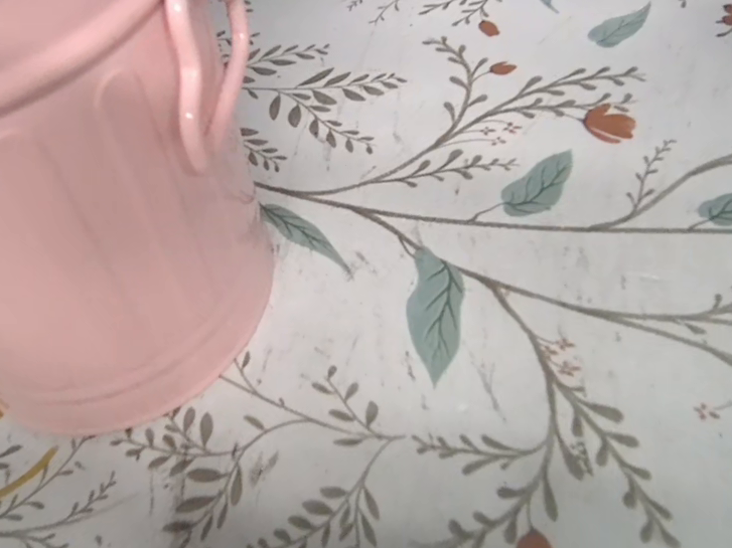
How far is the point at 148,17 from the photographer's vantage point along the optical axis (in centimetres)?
10.9

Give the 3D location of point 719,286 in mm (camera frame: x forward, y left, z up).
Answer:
(186, -91, -2)

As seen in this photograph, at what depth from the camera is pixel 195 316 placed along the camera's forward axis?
0.159 m

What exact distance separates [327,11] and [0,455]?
0.194 m

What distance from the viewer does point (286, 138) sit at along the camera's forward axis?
0.230 meters

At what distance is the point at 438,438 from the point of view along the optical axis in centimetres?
16.6

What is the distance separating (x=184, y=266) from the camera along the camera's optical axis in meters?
0.147

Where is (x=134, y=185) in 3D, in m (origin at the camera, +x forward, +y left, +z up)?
(0.123, 0.044, 0.016)

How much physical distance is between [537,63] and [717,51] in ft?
0.196

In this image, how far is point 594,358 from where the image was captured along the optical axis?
176mm

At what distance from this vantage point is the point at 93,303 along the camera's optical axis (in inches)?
5.40

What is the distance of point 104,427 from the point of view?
0.169m

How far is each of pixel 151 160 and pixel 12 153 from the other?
0.025m

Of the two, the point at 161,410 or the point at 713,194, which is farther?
the point at 713,194

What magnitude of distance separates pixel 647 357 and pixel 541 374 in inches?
1.04

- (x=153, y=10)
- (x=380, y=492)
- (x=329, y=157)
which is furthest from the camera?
(x=329, y=157)

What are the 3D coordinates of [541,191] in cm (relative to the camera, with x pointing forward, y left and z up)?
(20.9, -5.2, 2.4)

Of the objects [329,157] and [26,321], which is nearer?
[26,321]

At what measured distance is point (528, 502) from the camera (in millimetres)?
157

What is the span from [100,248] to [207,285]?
34 millimetres

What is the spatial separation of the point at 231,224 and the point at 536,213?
0.307 feet

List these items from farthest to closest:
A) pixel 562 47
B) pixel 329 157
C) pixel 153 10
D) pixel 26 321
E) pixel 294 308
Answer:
pixel 562 47, pixel 329 157, pixel 294 308, pixel 26 321, pixel 153 10

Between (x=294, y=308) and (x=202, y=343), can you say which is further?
(x=294, y=308)
